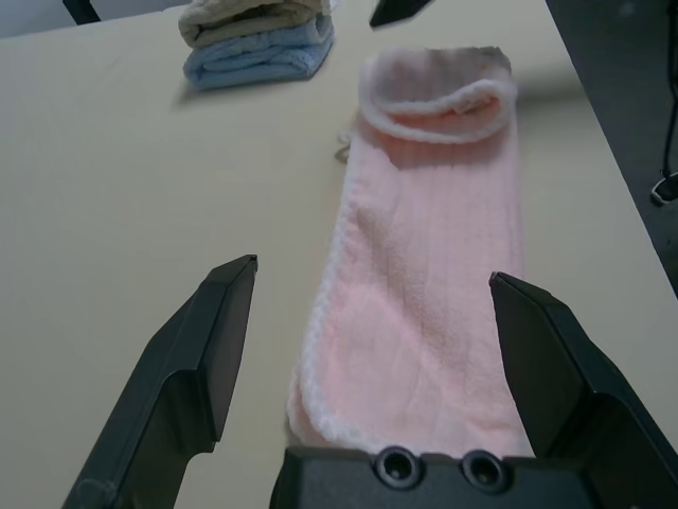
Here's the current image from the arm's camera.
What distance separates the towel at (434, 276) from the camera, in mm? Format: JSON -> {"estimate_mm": 230}
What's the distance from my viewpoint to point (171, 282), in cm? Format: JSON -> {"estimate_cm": 28.3}
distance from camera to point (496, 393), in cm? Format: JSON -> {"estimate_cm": 18.9}
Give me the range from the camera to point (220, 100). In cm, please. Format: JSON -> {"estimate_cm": 45.5}
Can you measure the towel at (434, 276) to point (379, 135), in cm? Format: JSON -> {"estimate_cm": 13.9}
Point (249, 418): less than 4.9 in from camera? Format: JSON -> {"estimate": false}
